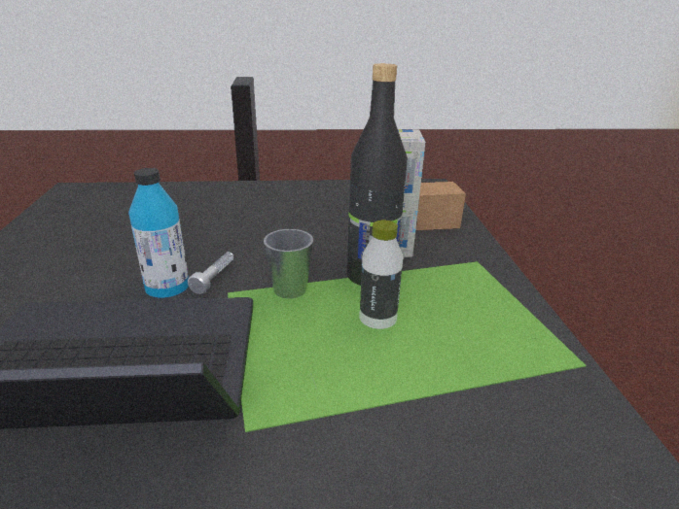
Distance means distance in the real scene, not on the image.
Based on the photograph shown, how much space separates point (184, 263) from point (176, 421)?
26.0cm

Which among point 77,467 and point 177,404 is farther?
point 77,467

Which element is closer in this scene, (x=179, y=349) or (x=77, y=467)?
(x=77, y=467)

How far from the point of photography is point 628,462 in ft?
1.474

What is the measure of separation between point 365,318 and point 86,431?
1.094ft

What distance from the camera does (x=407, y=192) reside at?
735 millimetres

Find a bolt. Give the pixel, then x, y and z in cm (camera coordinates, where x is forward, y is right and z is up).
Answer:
(202, 280), at (66.5, -19.0, -3.6)

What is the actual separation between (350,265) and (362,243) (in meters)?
0.050

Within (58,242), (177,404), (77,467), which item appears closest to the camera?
(177,404)

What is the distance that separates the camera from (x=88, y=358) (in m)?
0.537

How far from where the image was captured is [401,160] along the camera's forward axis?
2.044 ft

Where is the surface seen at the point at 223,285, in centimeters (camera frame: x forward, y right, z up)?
(70.3, -17.1, -4.5)

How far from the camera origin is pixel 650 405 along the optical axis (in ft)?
5.569

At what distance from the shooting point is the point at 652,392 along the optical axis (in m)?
1.752

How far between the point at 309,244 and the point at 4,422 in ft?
1.241

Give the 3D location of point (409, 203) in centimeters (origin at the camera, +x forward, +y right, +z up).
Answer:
(74.3, 10.8, 7.9)

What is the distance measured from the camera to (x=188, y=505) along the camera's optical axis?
0.401 meters

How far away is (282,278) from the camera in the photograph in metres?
0.652

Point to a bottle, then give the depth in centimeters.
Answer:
[158,237], 62.7 centimeters

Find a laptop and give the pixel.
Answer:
[106,344]
